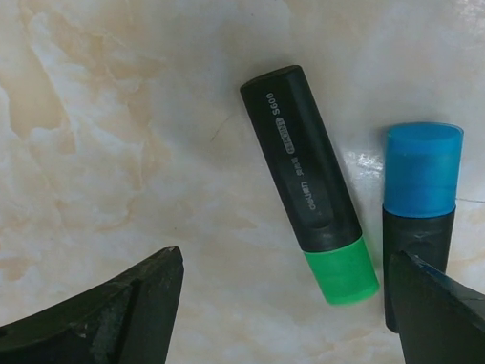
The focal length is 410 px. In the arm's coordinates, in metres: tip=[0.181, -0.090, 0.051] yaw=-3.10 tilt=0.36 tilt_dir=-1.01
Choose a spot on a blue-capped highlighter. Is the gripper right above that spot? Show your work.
Blue-capped highlighter: at (420, 194)
Going straight down, the gripper lands at: (293, 225)
Error right in the picture ≈ 0.047 m
Error up in the picture ≈ 0.019 m
Picture right, in the arm's axes = (cos(yaw), sin(yaw)) = (cos(-3.10), sin(-3.10)) = (-0.999, -0.042)
Picture up, in the arm's axes = (-sin(yaw), cos(yaw)) = (0.042, -0.999)
Move = error right * picture right + error up * picture up = 0.047 * (-0.999, -0.042) + 0.019 * (0.042, -0.999) = (-0.046, -0.021) m
Goal = tip + move = (0.181, -0.090) + (-0.046, -0.021) = (0.135, -0.111) m
Distance to move = sqrt((-0.046)^2 + (-0.021)^2) = 0.051 m
Lined up (within 0.02 m)? 0.051 >= 0.02, so no
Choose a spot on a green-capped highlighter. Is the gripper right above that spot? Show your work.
Green-capped highlighter: at (305, 184)
Going straight down, the gripper lands at: (293, 225)
Error right in the picture ≈ 0.005 m
Error up in the picture ≈ 0.019 m
Picture right, in the arm's axes = (cos(yaw), sin(yaw)) = (cos(-3.10), sin(-3.10)) = (-0.999, -0.042)
Picture up, in the arm's axes = (-sin(yaw), cos(yaw)) = (0.042, -0.999)
Move = error right * picture right + error up * picture up = 0.005 * (-0.999, -0.042) + 0.019 * (0.042, -0.999) = (-0.004, -0.019) m
Goal = tip + move = (0.181, -0.090) + (-0.004, -0.019) = (0.177, -0.109) m
Distance to move = sqrt((-0.004)^2 + (-0.019)^2) = 0.019 m
Lined up (within 0.02 m)? 0.019 < 0.02, so yes
